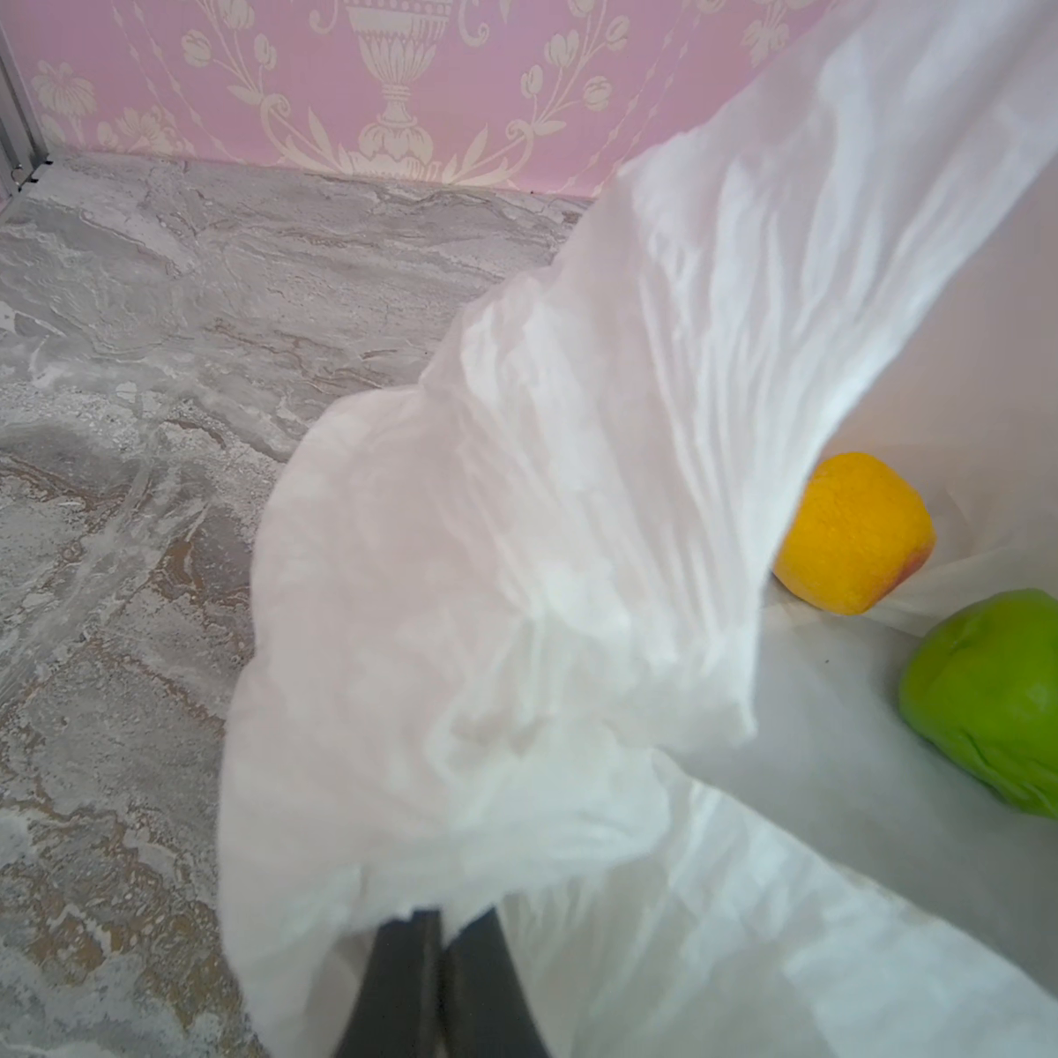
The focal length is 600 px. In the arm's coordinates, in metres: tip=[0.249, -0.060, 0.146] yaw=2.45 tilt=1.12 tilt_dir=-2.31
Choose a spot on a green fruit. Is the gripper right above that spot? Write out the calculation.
Green fruit: at (1027, 699)
Spot straight below the gripper: (396, 939)
Gap right in the picture ≈ 0.209 m
Gap up in the picture ≈ 0.058 m
Picture right, in the arm's axes = (cos(yaw), sin(yaw)) = (cos(2.45), sin(2.45)) = (-0.770, 0.638)
Picture up, in the arm's axes = (-sin(yaw), cos(yaw)) = (-0.638, -0.770)
Move = gap right * picture right + gap up * picture up = 0.209 * (-0.770, 0.638) + 0.058 * (-0.638, -0.770) = (-0.198, 0.089) m
New position = tip + move = (0.249, -0.060) + (-0.198, 0.089) = (0.051, 0.029) m
Distance to move = sqrt((-0.198)^2 + 0.089^2) = 0.217 m
Lined up (within 0.02 m)? 0.217 >= 0.02, so no
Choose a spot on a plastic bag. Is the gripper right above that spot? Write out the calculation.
Plastic bag: at (987, 189)
Spot straight below the gripper: (396, 939)
Gap right in the picture ≈ 0.062 m
Gap up in the picture ≈ 0.058 m
Picture right, in the arm's axes = (cos(yaw), sin(yaw)) = (cos(2.45), sin(2.45)) = (-0.770, 0.638)
Picture up, in the arm's axes = (-sin(yaw), cos(yaw)) = (-0.638, -0.770)
Move = gap right * picture right + gap up * picture up = 0.062 * (-0.770, 0.638) + 0.058 * (-0.638, -0.770) = (-0.085, -0.005) m
New position = tip + move = (0.249, -0.060) + (-0.085, -0.005) = (0.164, -0.065) m
Distance to move = sqrt((-0.085)^2 + (-0.005)^2) = 0.085 m
Lined up (within 0.02 m)? 0.085 >= 0.02, so no
